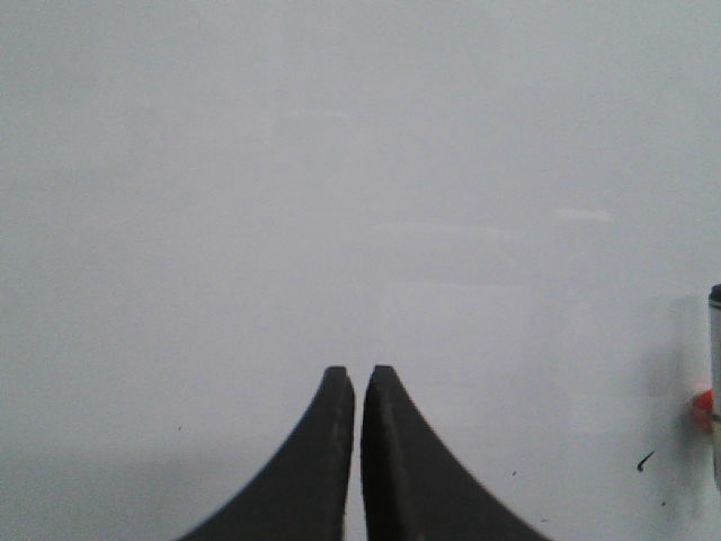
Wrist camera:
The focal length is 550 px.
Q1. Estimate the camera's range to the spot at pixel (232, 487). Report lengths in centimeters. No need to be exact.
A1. 29 centimeters

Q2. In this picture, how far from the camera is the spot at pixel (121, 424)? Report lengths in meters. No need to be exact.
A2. 0.27 meters

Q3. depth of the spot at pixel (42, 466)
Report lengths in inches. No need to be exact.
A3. 11 inches

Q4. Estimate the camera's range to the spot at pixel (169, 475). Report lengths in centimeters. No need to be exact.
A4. 29 centimeters

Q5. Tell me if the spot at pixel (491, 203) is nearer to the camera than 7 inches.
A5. no

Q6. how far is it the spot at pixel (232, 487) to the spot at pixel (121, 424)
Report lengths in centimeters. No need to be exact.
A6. 7 centimeters

